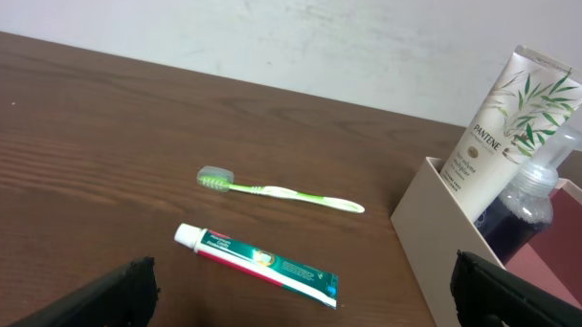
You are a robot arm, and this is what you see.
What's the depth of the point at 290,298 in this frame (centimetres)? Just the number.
25.5
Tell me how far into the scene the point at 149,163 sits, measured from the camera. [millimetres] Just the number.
348
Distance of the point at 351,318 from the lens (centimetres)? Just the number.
25.3
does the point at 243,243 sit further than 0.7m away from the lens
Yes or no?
No
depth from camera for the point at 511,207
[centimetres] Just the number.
25.3
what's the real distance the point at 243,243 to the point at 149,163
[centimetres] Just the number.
14.7
